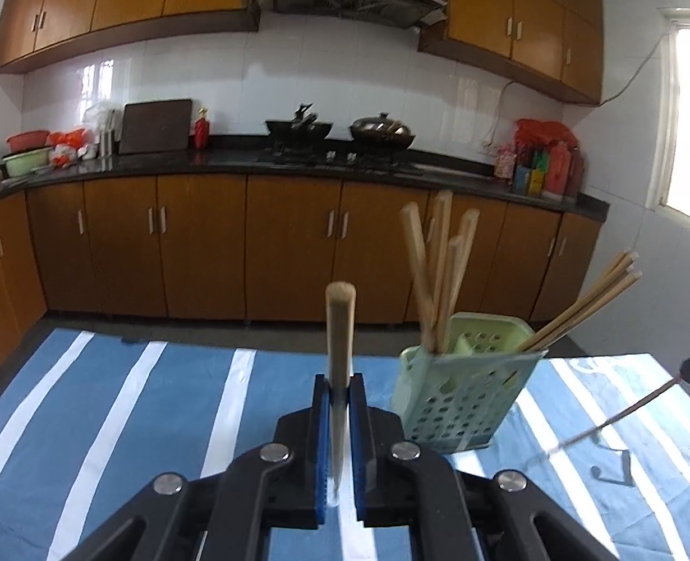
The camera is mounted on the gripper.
nearer the camera, the surface at (484,125) or the surface at (410,389) ... The surface at (410,389)
depth at the surface at (363,256) ... 151 centimetres
proximity winner the surface at (137,357) vs the surface at (455,226) ... The surface at (137,357)
the surface at (161,369) camera depth ... 39 centimetres
the surface at (161,304) depth from viewpoint ... 145 centimetres
measured distance the surface at (484,125) to the surface at (137,357) ... 214 centimetres
